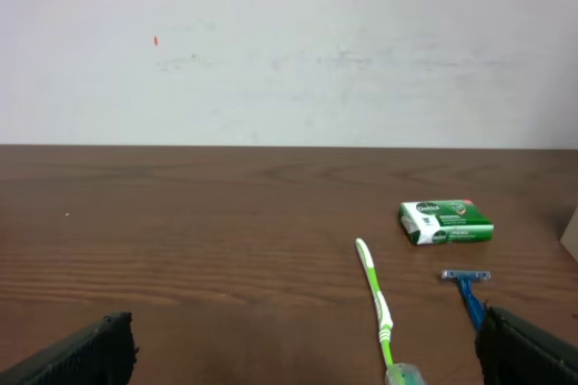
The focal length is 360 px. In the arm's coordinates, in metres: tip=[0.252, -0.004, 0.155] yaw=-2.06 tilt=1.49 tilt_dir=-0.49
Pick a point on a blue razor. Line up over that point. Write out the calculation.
Blue razor: at (465, 277)
Spot straight below the gripper: below the picture
Error right in the picture ≈ 0.163 m
Error up in the picture ≈ 0.190 m
Picture right, in the arm's axes = (cos(yaw), sin(yaw)) = (cos(-2.06), sin(-2.06)) = (-0.470, -0.883)
Picture up, in the arm's axes = (-sin(yaw), cos(yaw)) = (0.883, -0.470)
Move = error right × picture right + error up × picture up = 0.163 × (-0.470, -0.883) + 0.190 × (0.883, -0.470) = (0.091, -0.233) m
Goal = tip + move = (0.252, -0.004) + (0.091, -0.233) = (0.343, -0.237) m
Length of the move = √(0.091² + (-0.233)²) = 0.250 m
Lined up before moving (within 0.02 m)? 0.250 ≥ 0.02, so no
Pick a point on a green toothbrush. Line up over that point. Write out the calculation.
Green toothbrush: at (405, 372)
Spot straight below the gripper: below the picture
Error right in the picture ≈ 0.082 m
Error up in the picture ≈ 0.091 m
Picture right, in the arm's axes = (cos(yaw), sin(yaw)) = (cos(-2.06), sin(-2.06)) = (-0.470, -0.883)
Picture up, in the arm's axes = (-sin(yaw), cos(yaw)) = (0.883, -0.470)
Move = error right × picture right + error up × picture up = 0.082 × (-0.470, -0.883) + 0.091 × (0.883, -0.470) = (0.042, -0.115) m
Goal = tip + move = (0.252, -0.004) + (0.042, -0.115) = (0.294, -0.119) m
Length of the move = √(0.042² + (-0.115)²) = 0.122 m
Lined up before moving (within 0.02 m)? 0.122 ≥ 0.02, so no
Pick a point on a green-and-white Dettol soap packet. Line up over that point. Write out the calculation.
Green-and-white Dettol soap packet: at (440, 222)
Spot straight below the gripper: below the picture
Error right in the picture ≈ 0.156 m
Error up in the picture ≈ 0.253 m
Picture right, in the arm's axes = (cos(yaw), sin(yaw)) = (cos(-2.06), sin(-2.06)) = (-0.470, -0.883)
Picture up, in the arm's axes = (-sin(yaw), cos(yaw)) = (0.883, -0.470)
Move = error right × picture right + error up × picture up = 0.156 × (-0.470, -0.883) + 0.253 × (0.883, -0.470) = (0.150, -0.257) m
Goal = tip + move = (0.252, -0.004) + (0.150, -0.257) = (0.402, -0.261) m
Length of the move = √(0.150² + (-0.257)²) = 0.298 m
Lined up before moving (within 0.02 m)? 0.298 ≥ 0.02, so no
